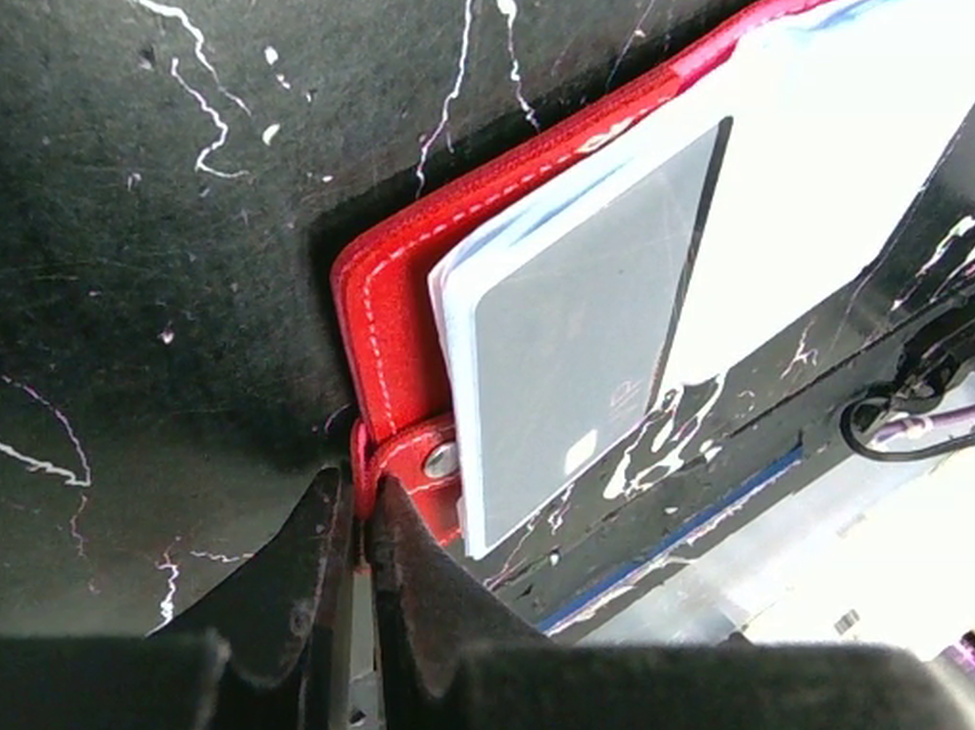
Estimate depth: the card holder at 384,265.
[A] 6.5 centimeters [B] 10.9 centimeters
[B]
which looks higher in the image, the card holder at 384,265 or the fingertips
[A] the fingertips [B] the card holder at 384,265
[B]
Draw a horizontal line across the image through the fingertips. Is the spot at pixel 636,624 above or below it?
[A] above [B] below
[B]
